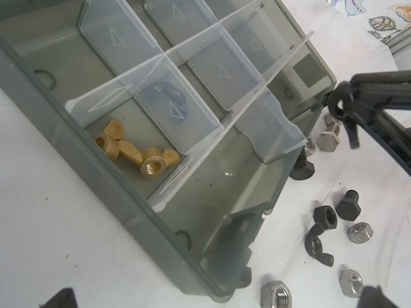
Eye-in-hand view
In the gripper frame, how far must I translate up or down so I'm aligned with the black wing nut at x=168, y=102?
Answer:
Offset is 18 mm up.
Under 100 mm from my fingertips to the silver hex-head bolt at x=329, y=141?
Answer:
no
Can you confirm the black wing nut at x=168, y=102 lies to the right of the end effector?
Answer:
no
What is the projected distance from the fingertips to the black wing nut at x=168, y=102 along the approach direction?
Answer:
About 137 mm.
